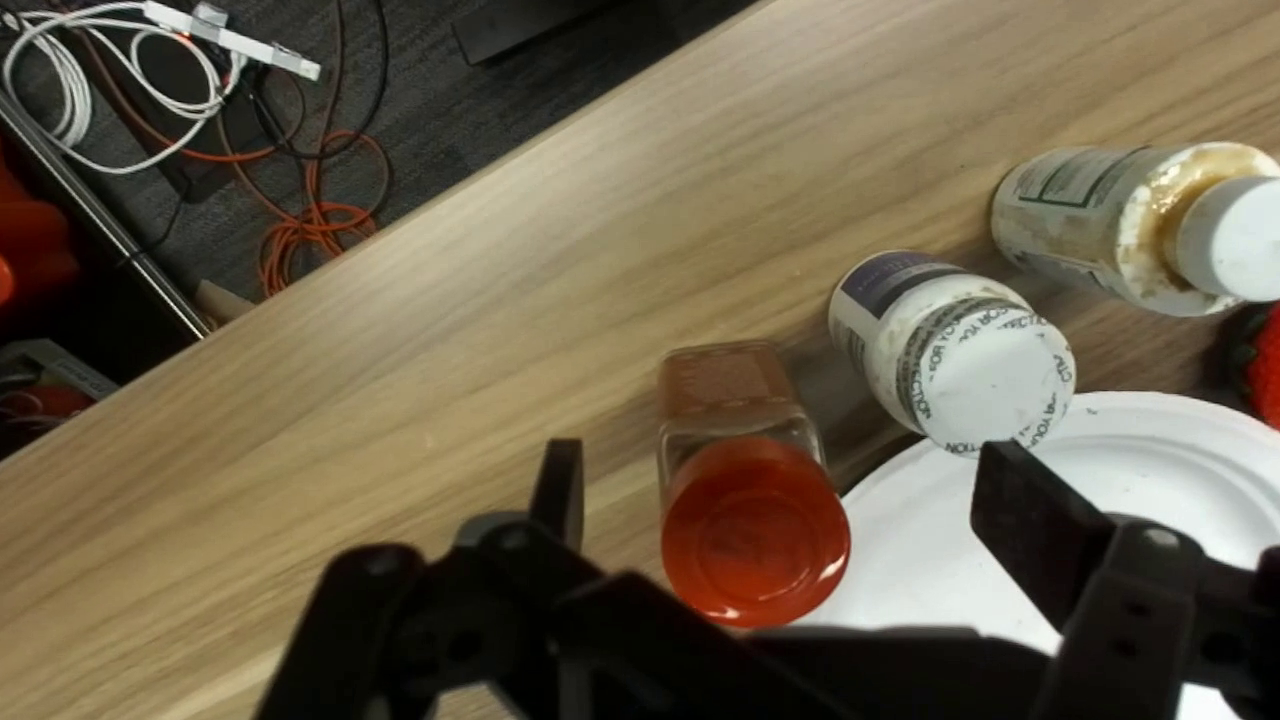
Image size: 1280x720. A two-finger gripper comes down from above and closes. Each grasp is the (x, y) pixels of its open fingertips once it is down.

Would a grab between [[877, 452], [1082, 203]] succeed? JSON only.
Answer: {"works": false, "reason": "blocked"}

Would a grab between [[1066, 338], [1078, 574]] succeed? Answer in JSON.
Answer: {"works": false, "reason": "slips"}

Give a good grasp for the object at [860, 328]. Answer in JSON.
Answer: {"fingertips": [[835, 248], [1047, 446]]}

